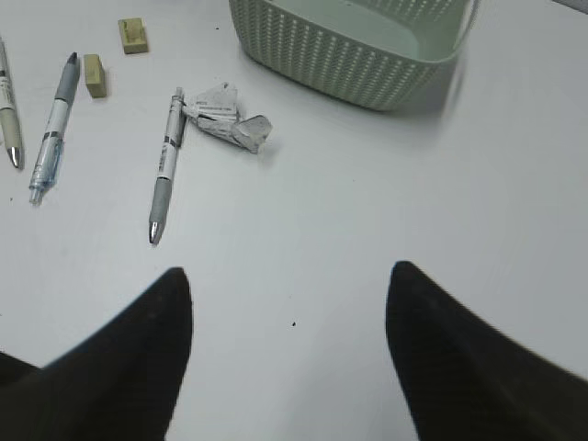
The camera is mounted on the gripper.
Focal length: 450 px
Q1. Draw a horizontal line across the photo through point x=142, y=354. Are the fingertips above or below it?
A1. Above.

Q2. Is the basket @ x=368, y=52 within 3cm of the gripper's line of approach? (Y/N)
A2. N.

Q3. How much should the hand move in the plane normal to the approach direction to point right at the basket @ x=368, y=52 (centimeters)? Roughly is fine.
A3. Right by 7cm and up by 3cm.

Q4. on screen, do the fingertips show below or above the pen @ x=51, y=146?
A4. Below.

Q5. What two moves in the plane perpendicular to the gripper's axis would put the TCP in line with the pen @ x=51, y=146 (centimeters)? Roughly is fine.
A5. Left by 19cm and down by 4cm.

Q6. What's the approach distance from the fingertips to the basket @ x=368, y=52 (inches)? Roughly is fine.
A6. ~11in.

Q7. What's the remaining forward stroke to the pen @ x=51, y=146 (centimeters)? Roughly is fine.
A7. ~26cm.

